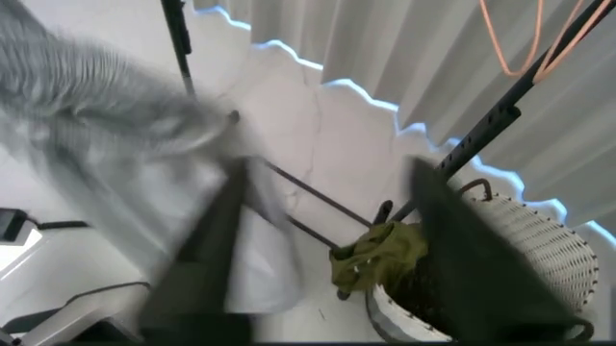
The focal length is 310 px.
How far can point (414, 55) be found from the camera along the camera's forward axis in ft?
3.91

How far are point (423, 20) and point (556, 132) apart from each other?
0.61 metres

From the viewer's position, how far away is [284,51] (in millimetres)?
1557

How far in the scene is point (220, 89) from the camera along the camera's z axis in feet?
4.53

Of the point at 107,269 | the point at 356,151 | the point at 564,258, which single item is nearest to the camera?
the point at 564,258

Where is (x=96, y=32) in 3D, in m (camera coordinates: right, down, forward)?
(-0.983, -0.663, 1.441)

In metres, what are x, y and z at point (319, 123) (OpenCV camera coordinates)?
(0.057, -0.218, 1.365)

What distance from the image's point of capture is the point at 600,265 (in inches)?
47.26

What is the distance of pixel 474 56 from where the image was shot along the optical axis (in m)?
1.04

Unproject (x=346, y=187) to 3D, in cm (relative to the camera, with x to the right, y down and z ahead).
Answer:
(15.7, 5.8, 122.2)

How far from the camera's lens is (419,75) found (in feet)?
4.03

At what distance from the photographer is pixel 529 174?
1.26 m

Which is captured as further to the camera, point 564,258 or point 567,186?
point 567,186

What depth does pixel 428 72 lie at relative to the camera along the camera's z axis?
1161 mm

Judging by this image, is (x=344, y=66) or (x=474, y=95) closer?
(x=474, y=95)

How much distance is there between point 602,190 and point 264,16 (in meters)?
1.52

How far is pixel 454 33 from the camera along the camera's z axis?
3.315ft

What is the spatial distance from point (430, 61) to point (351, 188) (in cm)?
55.8

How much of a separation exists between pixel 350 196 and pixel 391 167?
0.23 m

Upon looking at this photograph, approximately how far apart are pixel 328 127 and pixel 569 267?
92.5 cm

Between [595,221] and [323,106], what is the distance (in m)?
1.20

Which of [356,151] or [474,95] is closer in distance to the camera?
[474,95]

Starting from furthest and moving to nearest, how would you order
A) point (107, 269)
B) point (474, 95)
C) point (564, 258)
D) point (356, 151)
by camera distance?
1. point (356, 151)
2. point (474, 95)
3. point (107, 269)
4. point (564, 258)
